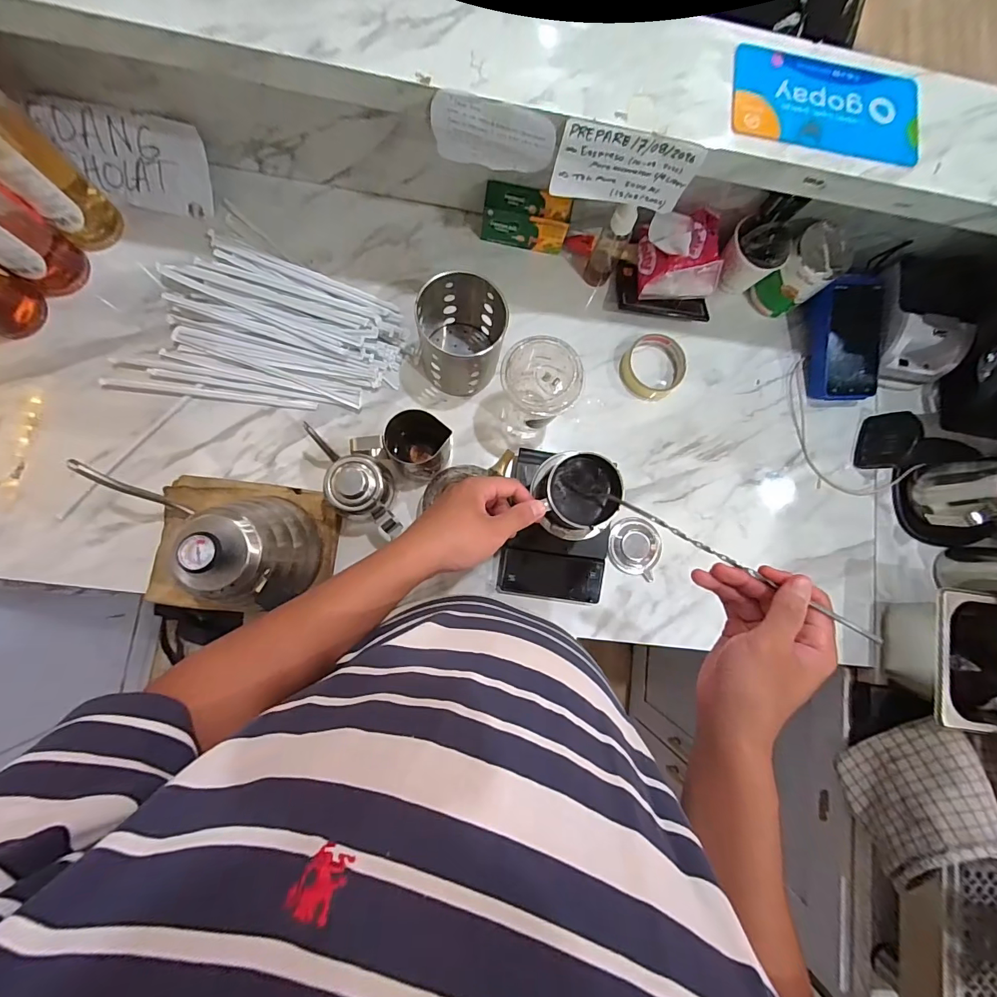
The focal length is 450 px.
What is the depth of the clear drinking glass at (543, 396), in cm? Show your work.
Edge pixels: (537, 335), (537, 445)
Actual size ~ 13.4 cm
Size in pixels = 445 - 335 = 110 px
Depth = focal length * actual size / size in pixels = 450 * 13.4 / 110 = 54.8 cm
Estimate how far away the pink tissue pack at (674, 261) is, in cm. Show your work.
Edge pixels: (677, 213), (677, 299)
Actual size ~ 11.4 cm
Size in pixels = 299 - 213 = 86 px
Depth = focal length * actual size / size in pixels = 450 * 11.4 / 86 = 59.7 cm
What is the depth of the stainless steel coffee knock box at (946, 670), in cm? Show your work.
Edge pixels: (947, 589), (948, 728)
Actual size ~ 17.7 cm
Size in pixels = sqrt((948 - 947)**2 + (728 - 589)**2) = 139 px
Depth = focal length * actual size / size in pixels = 450 * 17.7 / 139 = 57.3 cm
